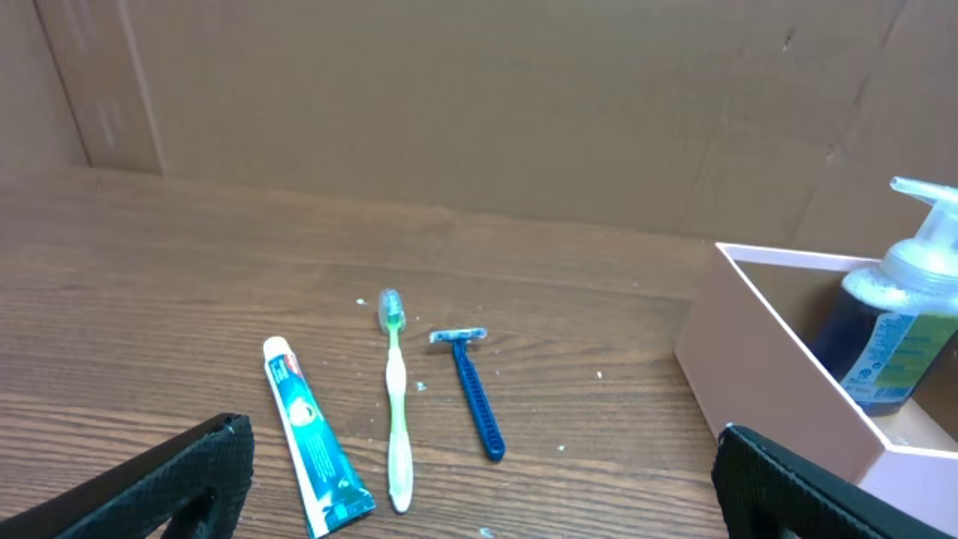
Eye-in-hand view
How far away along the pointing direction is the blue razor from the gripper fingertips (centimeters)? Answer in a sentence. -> Along the gripper's pointing direction, the blue razor lies ahead of the fingertips by 24.1 centimeters.
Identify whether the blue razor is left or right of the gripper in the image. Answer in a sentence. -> Relative to my fingers, the blue razor is on my left.
